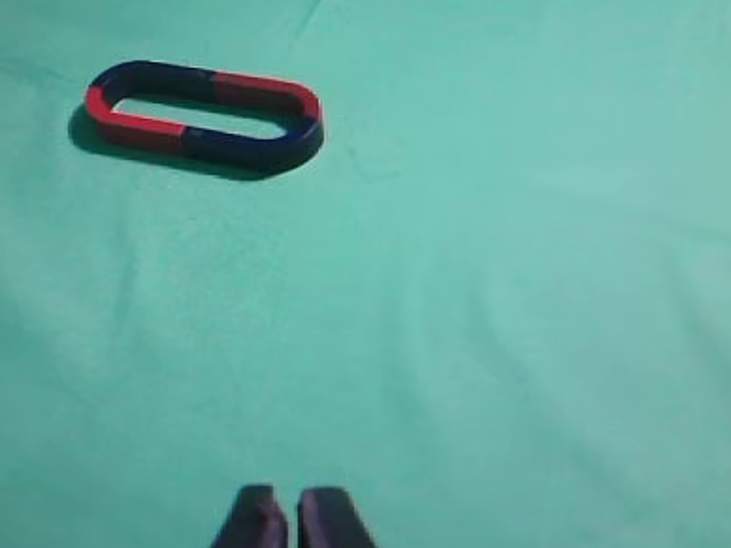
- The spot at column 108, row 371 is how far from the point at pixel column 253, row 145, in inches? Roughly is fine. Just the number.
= 6
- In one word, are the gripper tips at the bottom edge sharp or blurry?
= Blurry
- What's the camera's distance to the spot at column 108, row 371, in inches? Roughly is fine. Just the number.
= 18
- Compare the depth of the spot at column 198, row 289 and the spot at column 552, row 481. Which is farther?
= spot at column 198, row 289
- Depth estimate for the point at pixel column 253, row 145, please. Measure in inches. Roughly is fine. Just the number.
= 21
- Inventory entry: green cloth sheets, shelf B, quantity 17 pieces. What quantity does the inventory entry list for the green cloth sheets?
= The entry lists 17 pieces.
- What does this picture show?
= A red and dark blue elongated ring-shaped object lies on a green cloth, with the tips of a dark gripper visible at the bottom edge.
